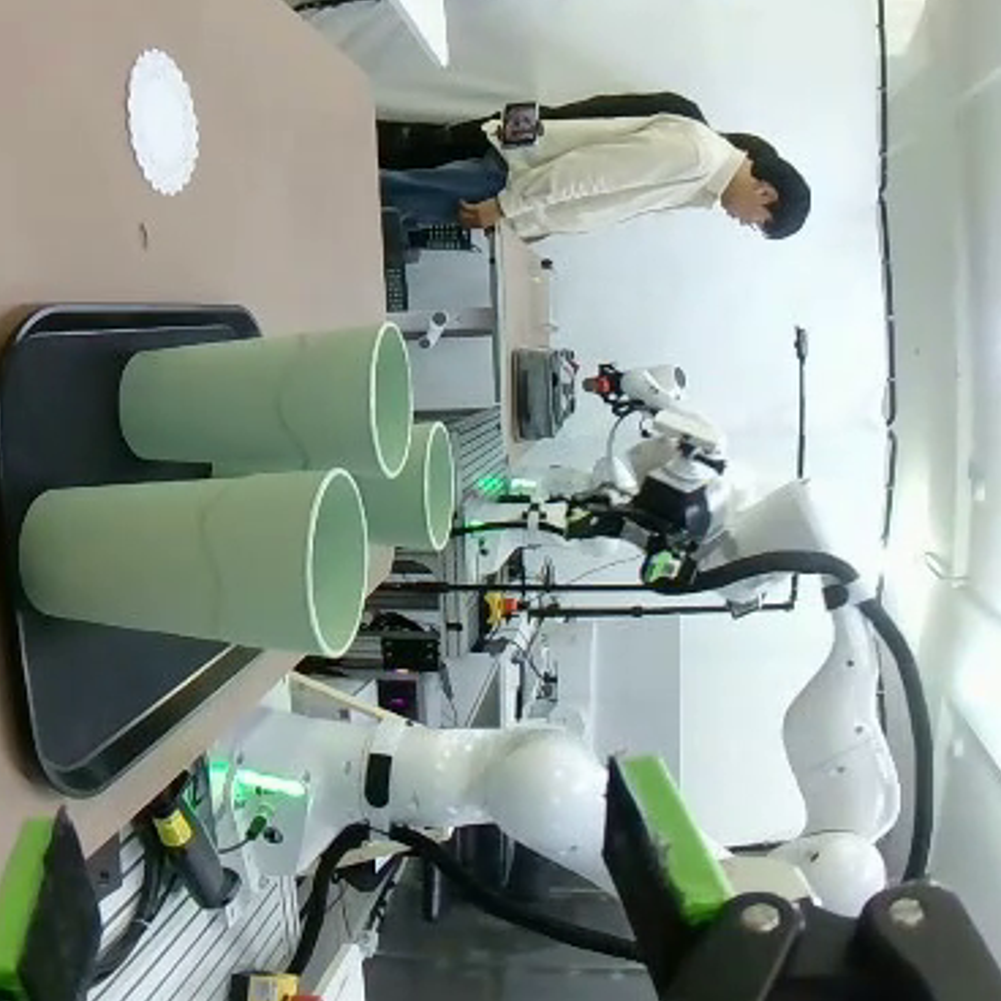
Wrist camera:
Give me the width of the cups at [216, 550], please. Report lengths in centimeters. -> Around 7.3 cm, I'd say.
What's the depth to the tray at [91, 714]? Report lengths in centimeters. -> The tray at [91, 714] sits about 54.0 cm away.
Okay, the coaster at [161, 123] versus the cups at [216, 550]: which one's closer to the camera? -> The cups sits closer.
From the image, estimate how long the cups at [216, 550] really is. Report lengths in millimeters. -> Roughly 171 mm at its longest.
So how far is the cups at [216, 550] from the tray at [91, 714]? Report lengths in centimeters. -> Estimated: 19.0 cm.
